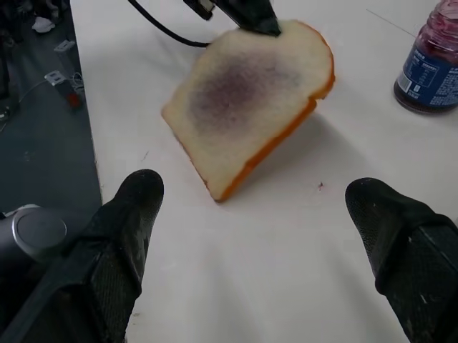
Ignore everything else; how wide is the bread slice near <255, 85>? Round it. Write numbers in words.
Five inches.
